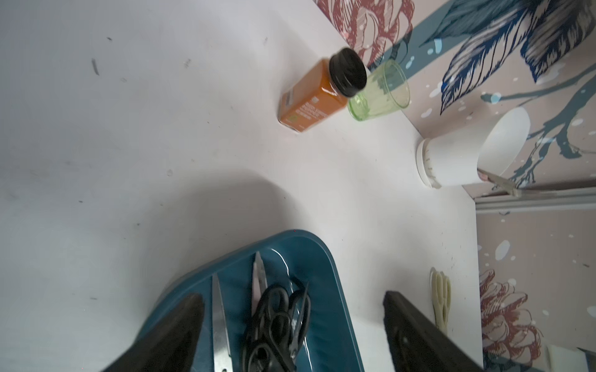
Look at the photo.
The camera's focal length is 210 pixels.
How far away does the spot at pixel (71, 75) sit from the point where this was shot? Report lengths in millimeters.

164 millimeters

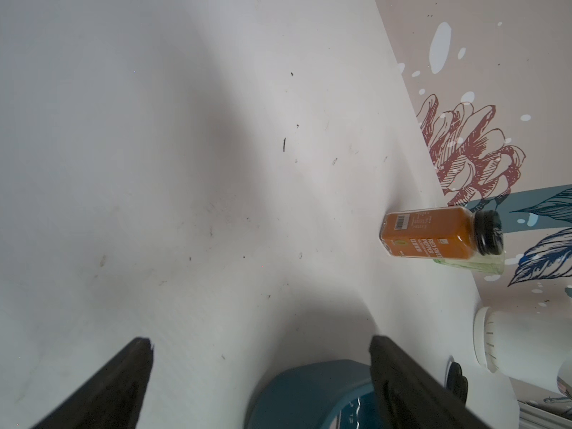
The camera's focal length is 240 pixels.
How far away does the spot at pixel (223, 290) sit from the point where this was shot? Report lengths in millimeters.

172 millimeters

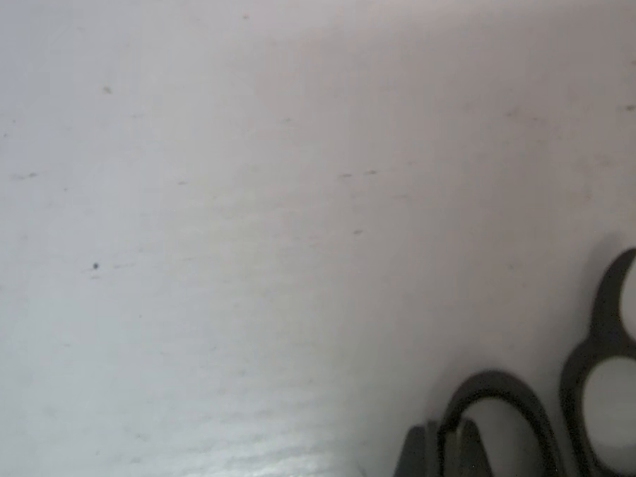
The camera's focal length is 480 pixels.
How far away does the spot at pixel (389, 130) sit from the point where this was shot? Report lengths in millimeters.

86 millimeters

